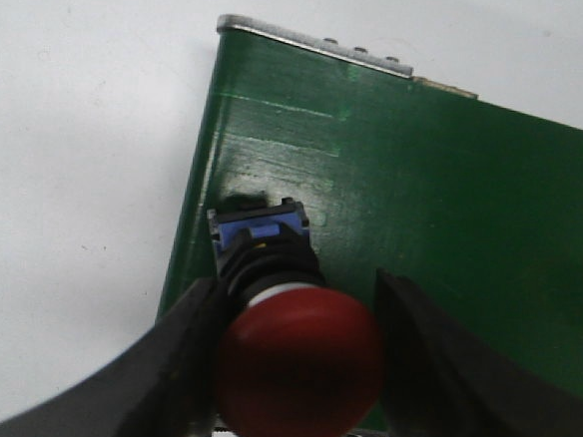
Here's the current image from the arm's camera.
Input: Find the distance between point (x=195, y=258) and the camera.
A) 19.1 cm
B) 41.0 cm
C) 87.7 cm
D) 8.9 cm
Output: A) 19.1 cm
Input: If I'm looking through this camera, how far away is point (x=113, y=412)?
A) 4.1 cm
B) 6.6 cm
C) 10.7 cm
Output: B) 6.6 cm
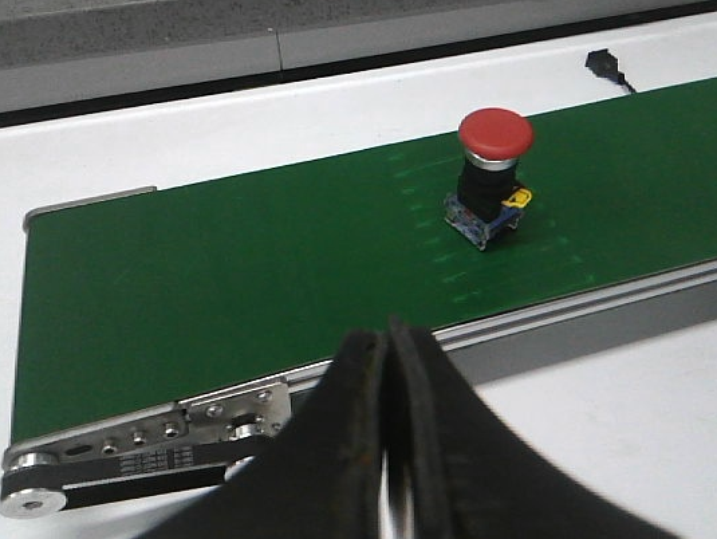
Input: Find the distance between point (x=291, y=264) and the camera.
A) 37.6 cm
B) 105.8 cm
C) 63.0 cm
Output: A) 37.6 cm
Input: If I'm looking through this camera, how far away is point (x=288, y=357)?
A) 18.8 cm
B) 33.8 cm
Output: B) 33.8 cm
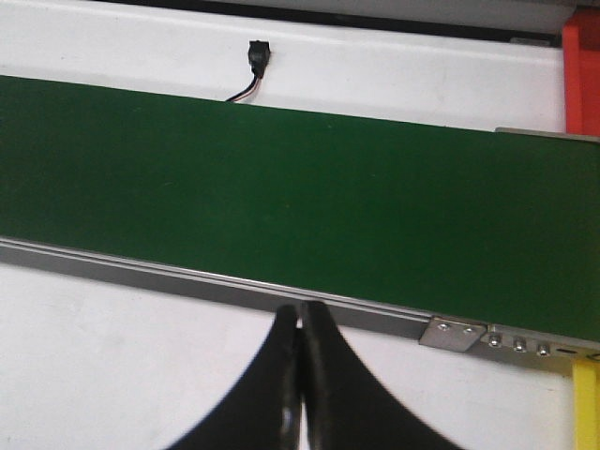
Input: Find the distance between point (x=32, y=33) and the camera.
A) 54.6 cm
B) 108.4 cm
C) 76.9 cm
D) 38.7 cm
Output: A) 54.6 cm
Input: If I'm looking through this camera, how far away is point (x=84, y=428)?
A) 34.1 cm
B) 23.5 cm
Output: A) 34.1 cm
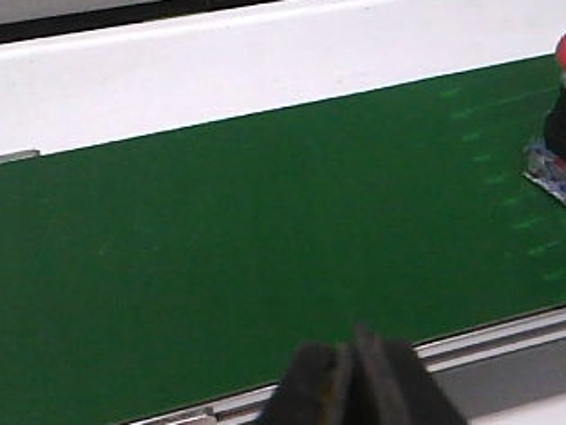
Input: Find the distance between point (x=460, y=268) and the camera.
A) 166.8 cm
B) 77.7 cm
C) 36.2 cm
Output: C) 36.2 cm
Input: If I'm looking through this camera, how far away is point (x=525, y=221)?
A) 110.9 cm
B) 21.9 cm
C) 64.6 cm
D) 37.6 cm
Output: D) 37.6 cm
